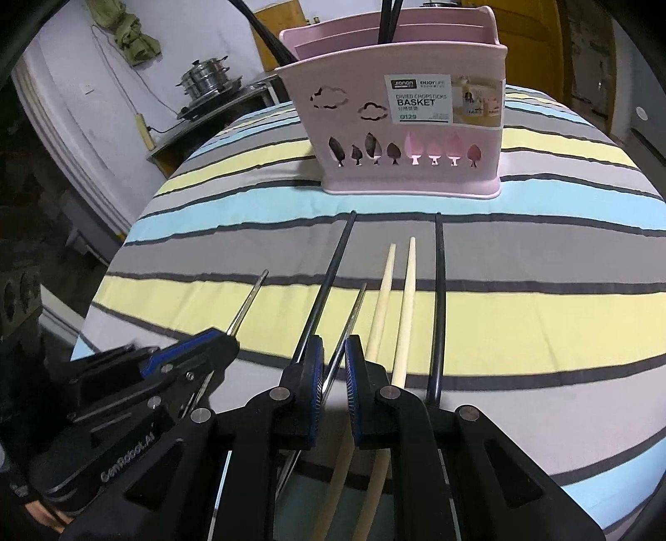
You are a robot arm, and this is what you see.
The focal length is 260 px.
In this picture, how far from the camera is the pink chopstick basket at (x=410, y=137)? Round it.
about 14 centimetres

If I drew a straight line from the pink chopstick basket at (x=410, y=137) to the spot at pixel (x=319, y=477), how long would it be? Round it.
about 20 centimetres

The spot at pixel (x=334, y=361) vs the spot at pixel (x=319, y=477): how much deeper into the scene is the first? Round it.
about 3 centimetres

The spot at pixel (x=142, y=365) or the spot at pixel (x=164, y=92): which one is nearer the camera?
the spot at pixel (x=142, y=365)

